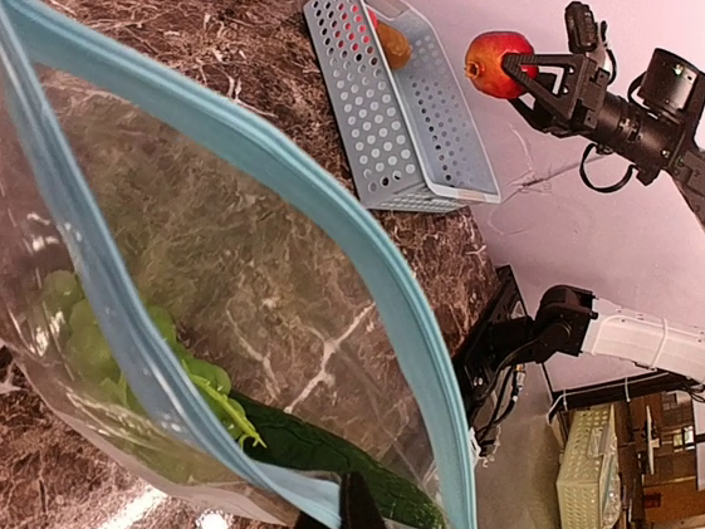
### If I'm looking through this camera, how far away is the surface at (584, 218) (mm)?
638 millimetres

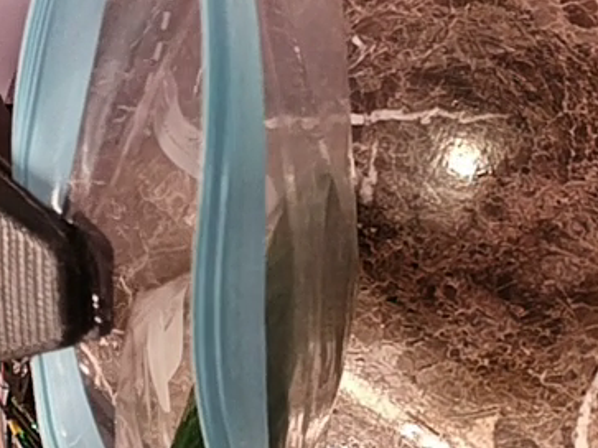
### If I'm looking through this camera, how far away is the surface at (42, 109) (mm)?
78 millimetres

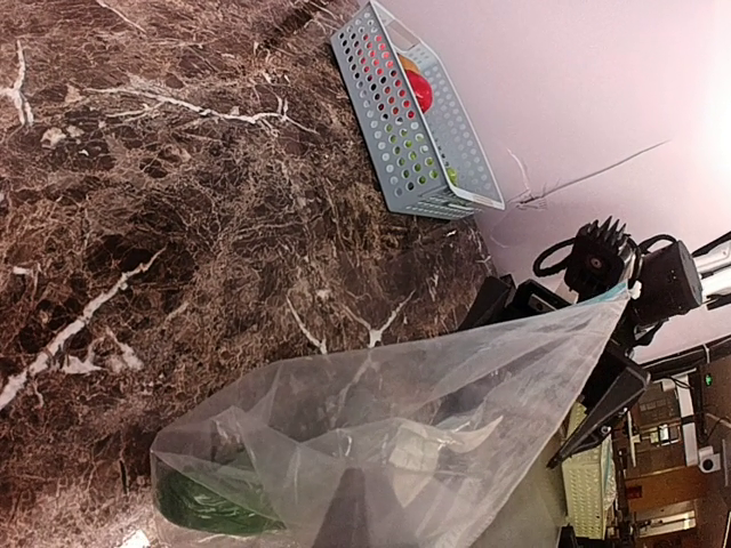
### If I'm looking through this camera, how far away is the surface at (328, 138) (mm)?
388 millimetres

